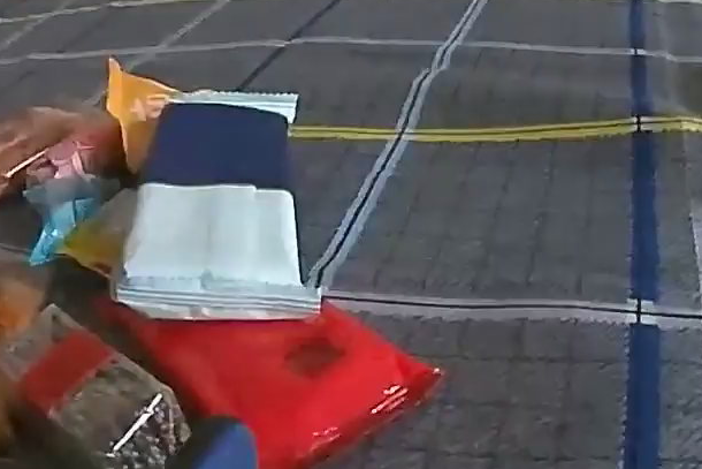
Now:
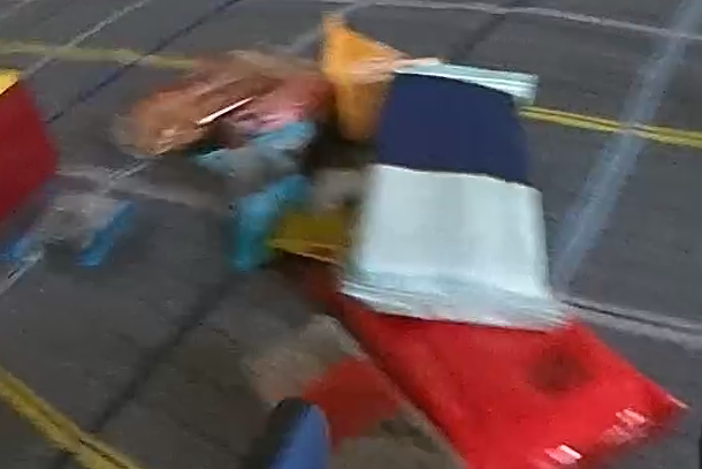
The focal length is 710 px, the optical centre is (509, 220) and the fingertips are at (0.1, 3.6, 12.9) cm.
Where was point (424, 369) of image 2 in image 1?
[193, 367]
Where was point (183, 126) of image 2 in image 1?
out of view
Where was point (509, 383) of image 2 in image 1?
[272, 371]
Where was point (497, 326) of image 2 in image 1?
[259, 320]
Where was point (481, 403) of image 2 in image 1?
[246, 393]
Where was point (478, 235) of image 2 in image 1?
[233, 237]
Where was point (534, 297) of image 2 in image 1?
[290, 287]
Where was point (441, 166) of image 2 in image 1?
[203, 181]
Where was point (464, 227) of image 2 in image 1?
[219, 231]
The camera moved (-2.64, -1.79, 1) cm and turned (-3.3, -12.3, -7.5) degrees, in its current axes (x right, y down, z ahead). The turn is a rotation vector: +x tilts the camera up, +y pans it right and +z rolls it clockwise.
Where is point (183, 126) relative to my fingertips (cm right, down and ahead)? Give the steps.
In image 1: out of view, so can't triangulate
Depth by eye ≈ 30.2 cm
Right of the camera ≈ -15.1 cm
Down from the camera ≈ -4.4 cm
From the fingertips = (right, down, depth) - fingertips = (-15.1, -4.4, 30.2) - (0.1, 3.6, 12.9) = (-15.2, -8.0, 17.3) cm
Between the fingers? no
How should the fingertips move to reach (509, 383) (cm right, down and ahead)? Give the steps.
In image 1: (272, 371)
Lens distortion: too large to triangulate
Depth by eye ≈ 17.4 cm
Right of the camera = (x - centre x) · depth / focal length = (509 - 509) · 17.4 / 710 = 0.0 cm
Down from the camera = (y - centre y) · depth / focal length = (383 - 220) · 17.4 / 710 = 4.0 cm
From the fingertips = (right, down, depth) - fingertips = (0.0, 4.0, 17.4) - (0.1, 3.6, 12.9) = (-0.1, 0.4, 4.5) cm
Between the fingers? no
